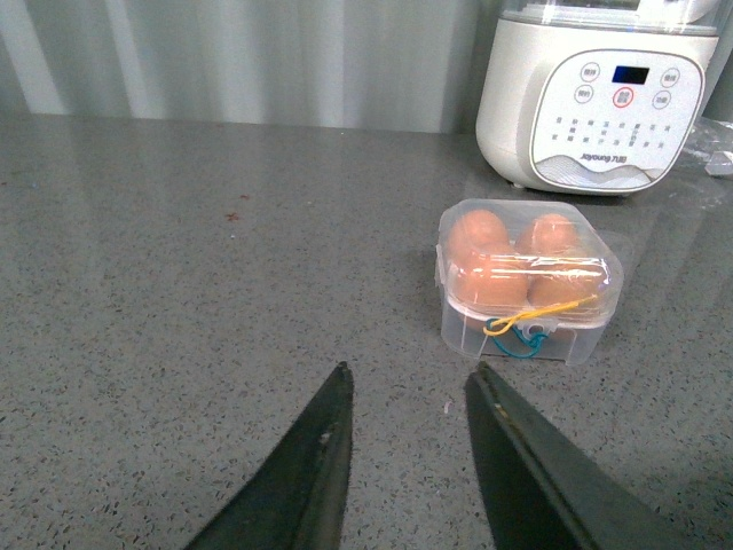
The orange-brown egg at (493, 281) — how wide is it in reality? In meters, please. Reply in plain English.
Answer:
About 0.039 m across.
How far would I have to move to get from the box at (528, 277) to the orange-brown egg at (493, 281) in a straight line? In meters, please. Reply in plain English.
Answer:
0.021 m or so.
